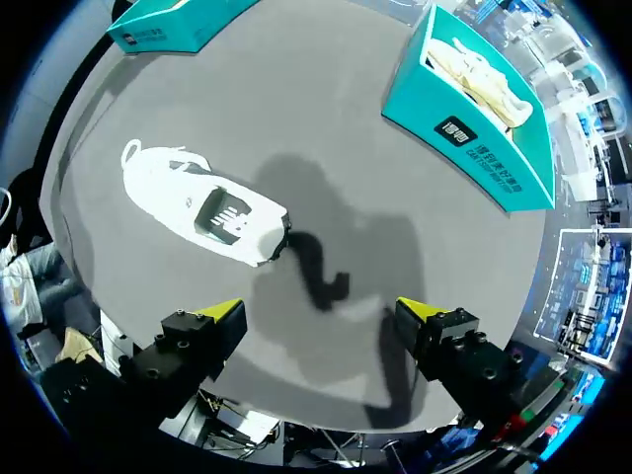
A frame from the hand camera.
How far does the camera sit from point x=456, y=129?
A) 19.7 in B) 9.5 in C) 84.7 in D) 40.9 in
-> B
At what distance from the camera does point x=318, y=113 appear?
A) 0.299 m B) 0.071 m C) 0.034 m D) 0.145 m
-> A
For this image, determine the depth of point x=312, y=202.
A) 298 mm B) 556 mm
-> A
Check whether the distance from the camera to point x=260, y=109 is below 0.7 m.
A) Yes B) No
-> A
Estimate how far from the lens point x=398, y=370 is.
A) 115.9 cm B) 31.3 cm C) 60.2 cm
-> B
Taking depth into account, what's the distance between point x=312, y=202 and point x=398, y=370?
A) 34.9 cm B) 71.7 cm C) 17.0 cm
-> A
